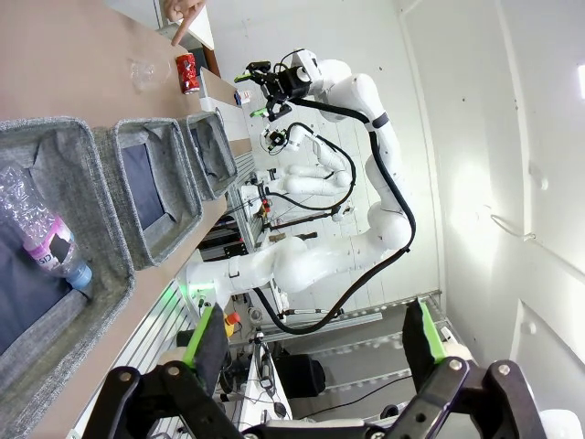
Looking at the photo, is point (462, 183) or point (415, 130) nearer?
point (462, 183)

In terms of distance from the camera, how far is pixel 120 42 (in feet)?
1.813

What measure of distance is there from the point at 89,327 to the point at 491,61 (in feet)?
9.064

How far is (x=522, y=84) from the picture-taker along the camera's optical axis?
173.6 centimetres

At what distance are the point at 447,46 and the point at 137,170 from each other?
9.826 feet

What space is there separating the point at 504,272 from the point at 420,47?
7.893 ft

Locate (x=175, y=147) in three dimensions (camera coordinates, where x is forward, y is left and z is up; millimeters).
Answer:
(656, 252, 163)

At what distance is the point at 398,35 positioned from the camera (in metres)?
3.171

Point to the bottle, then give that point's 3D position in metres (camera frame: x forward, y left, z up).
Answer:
[41, 233], at (0.264, 0.255, -0.009)

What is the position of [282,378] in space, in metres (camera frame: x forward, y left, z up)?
(2.522, 0.103, -1.253)

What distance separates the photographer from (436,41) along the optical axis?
105.67 inches

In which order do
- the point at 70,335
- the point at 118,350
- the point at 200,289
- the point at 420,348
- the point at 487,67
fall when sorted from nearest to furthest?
the point at 420,348, the point at 70,335, the point at 118,350, the point at 200,289, the point at 487,67

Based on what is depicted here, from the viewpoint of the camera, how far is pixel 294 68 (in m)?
0.725

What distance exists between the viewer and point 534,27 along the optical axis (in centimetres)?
141.5

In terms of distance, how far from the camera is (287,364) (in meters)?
2.576

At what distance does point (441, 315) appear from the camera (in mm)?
3767

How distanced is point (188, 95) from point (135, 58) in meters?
0.351

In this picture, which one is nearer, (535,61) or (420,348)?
(420,348)
